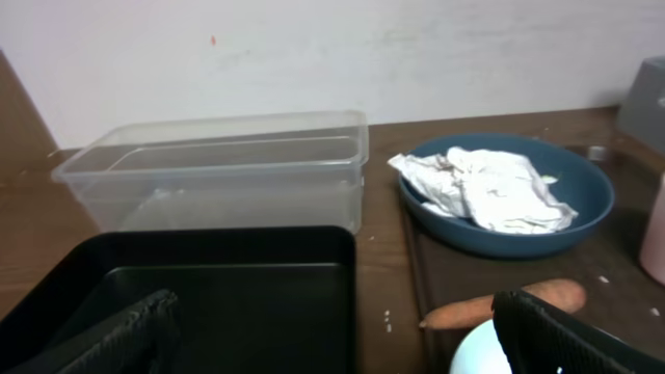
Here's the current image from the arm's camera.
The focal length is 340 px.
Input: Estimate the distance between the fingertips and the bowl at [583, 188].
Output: 35 centimeters
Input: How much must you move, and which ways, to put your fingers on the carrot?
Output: right: 9 centimeters; down: 12 centimeters; forward: 11 centimeters
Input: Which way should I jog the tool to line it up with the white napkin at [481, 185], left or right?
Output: right
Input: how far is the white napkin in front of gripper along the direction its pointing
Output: 23 centimeters
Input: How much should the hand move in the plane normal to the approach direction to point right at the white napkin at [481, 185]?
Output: right: 15 centimeters; down: 7 centimeters
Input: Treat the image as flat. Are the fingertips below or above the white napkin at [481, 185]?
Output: below
